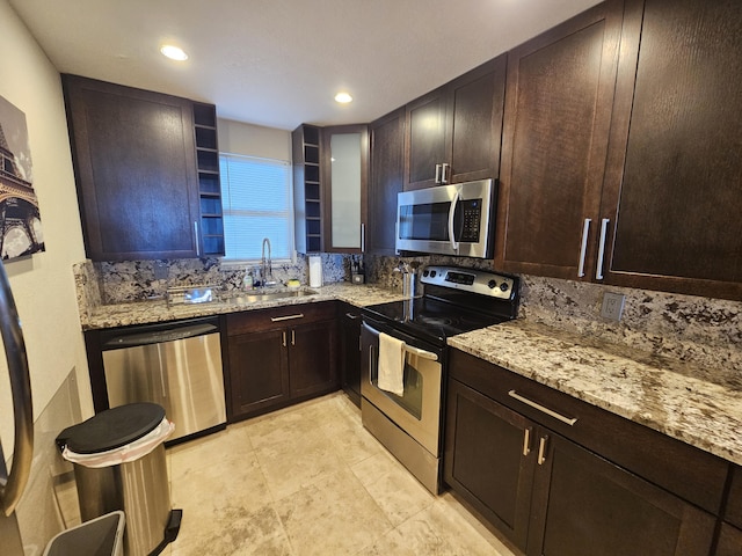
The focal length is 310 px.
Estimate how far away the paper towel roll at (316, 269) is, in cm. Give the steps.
Opposite edges: (315, 255), (316, 288)
Physical size ≈ 32.4 cm
Apparent size = √((316 − 315)² + (288 − 255)²) = 33 px
Distance = focal length × physical size ÷ apparent size = 310 × 32.4 ÷ 33 = 304.4 cm
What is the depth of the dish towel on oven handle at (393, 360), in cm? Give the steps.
Opposite edges: (391, 336), (390, 393)
Physical size ≈ 34.6 cm
Apparent size = √((391 − 390)² + (393 − 336)²) = 57 px
Distance = focal length × physical size ÷ apparent size = 310 × 34.6 ÷ 57 = 188.2 cm
